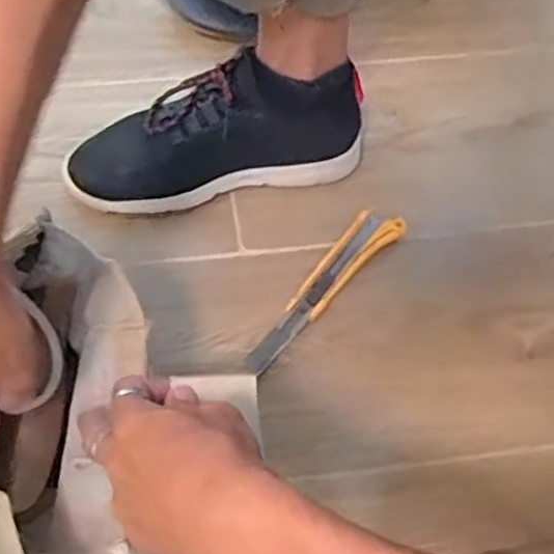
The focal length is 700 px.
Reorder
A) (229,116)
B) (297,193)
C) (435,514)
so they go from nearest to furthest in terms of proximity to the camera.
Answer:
1. (435,514)
2. (229,116)
3. (297,193)

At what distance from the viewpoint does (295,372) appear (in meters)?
0.580

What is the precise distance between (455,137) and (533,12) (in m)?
0.200

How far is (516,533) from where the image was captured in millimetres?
535

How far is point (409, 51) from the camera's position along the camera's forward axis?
76.4 centimetres

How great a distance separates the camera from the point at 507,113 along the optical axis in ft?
2.386

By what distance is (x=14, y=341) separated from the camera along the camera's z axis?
0.345 metres

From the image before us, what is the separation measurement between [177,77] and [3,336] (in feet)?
1.459

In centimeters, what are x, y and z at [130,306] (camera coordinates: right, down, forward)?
(-9.8, 2.0, 46.7)

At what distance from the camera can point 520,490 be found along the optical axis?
55.1cm

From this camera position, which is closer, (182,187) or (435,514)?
(435,514)

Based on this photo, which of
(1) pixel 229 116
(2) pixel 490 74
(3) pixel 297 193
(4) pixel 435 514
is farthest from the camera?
(2) pixel 490 74

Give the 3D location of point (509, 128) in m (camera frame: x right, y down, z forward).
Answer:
(0.226, -0.143, 0.714)

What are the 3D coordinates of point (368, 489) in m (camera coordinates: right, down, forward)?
(0.071, 0.164, 0.535)

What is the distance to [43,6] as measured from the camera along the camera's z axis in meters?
0.275

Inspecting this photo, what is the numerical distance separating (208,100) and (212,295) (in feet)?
0.530

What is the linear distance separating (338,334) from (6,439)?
28.3 cm

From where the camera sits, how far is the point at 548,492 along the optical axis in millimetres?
555

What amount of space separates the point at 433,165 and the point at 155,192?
0.870ft

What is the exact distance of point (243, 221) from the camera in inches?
25.52

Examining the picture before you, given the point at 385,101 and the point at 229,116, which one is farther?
the point at 385,101

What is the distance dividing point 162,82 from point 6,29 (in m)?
0.453
